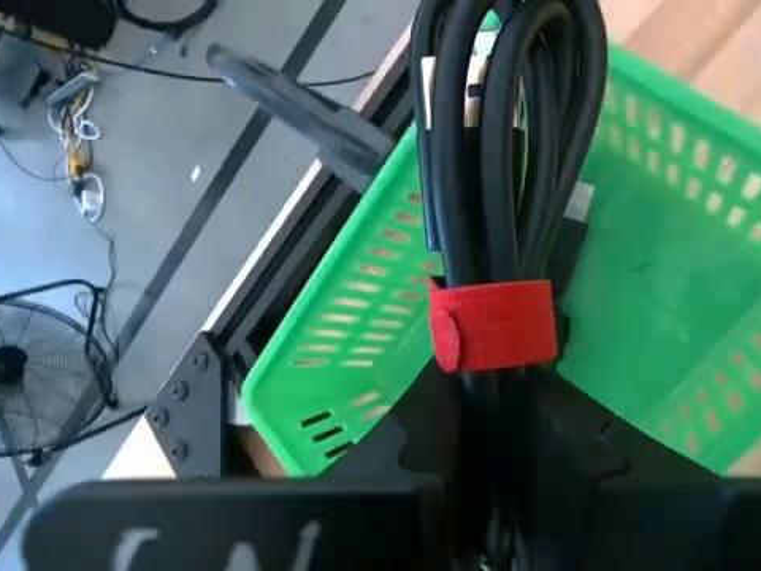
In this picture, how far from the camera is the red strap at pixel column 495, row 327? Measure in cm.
8.1 cm
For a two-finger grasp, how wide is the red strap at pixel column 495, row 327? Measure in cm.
1.4 cm
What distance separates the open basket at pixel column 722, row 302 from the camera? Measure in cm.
15.2 cm
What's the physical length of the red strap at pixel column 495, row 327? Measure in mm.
21 mm
